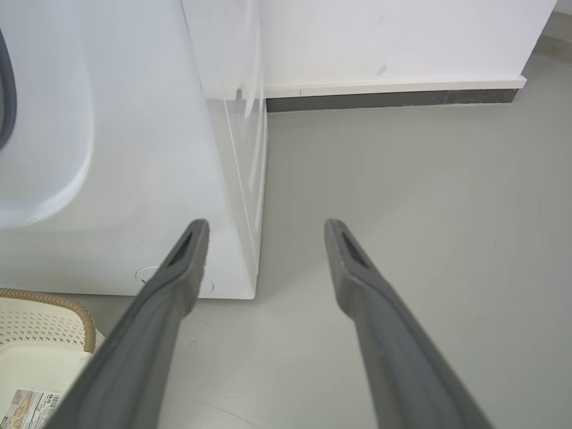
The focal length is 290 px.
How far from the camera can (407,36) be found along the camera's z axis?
716 mm

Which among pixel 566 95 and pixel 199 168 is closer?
pixel 199 168

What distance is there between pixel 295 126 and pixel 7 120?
0.681 metres

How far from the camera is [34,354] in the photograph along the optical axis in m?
0.440

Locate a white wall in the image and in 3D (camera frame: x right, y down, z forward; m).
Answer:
(388, 36), at (0.249, -0.433, 0.718)

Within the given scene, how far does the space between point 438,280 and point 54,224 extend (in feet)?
1.906

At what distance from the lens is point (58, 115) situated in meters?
0.227

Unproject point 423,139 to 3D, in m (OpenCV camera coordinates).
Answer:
(0.349, -0.193, 0.767)

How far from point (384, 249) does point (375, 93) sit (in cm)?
48.3

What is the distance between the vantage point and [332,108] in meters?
0.869

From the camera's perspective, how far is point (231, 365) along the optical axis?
0.445m

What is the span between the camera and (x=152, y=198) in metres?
0.278

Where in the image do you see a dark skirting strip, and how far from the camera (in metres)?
(388, 99), 0.840 metres

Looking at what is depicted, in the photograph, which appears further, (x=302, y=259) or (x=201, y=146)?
(x=302, y=259)

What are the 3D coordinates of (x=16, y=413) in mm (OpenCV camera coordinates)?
(-400, 299, 388)

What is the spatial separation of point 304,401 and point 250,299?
164 millimetres

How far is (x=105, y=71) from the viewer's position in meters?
0.179

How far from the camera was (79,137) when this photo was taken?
0.790 feet

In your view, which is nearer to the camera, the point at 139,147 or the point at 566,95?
the point at 139,147
